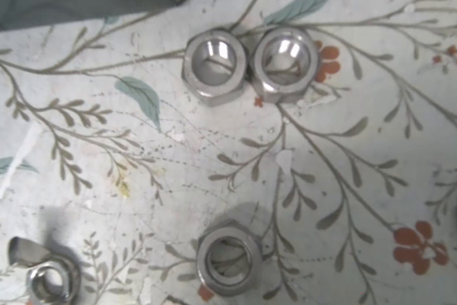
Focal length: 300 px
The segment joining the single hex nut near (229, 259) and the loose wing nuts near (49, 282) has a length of 76 mm.
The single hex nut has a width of 24 mm.
